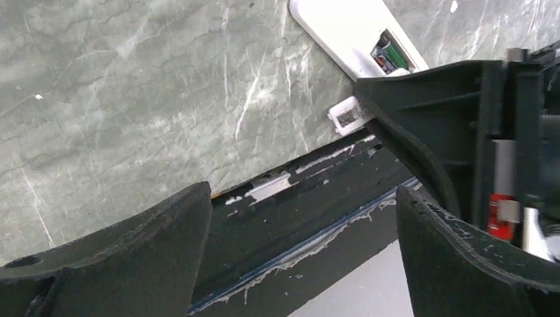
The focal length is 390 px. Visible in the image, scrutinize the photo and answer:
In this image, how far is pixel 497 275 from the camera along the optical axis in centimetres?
6.5

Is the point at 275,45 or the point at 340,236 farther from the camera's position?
the point at 340,236

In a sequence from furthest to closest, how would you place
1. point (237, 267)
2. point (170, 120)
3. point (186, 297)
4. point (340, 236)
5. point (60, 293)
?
1. point (340, 236)
2. point (237, 267)
3. point (170, 120)
4. point (186, 297)
5. point (60, 293)

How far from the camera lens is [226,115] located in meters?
0.23

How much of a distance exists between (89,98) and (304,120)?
0.416 ft

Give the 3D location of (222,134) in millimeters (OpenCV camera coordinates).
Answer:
(-32, -14, 230)

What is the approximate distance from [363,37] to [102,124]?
0.15 meters

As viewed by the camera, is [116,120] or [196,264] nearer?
[196,264]

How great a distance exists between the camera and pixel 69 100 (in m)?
0.18

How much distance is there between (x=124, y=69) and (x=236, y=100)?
0.203ft

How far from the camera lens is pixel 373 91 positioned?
235mm

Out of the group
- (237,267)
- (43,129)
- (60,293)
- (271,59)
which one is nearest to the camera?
(60,293)

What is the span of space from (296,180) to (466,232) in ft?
0.60

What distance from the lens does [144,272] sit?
0.10 m

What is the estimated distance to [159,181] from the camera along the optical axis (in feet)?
0.72

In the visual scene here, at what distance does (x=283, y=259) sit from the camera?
28.3 cm

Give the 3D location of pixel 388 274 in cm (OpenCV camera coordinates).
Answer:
(10.5, 11.2, 37.2)

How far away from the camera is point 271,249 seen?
0.917ft

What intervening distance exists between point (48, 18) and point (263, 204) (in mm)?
154

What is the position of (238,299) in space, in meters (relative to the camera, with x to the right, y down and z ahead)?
(-0.027, 0.095, 0.270)

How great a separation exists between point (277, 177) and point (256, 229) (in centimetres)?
3.8

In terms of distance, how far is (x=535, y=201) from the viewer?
5.85 inches

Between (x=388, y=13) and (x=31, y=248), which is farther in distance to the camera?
(x=388, y=13)
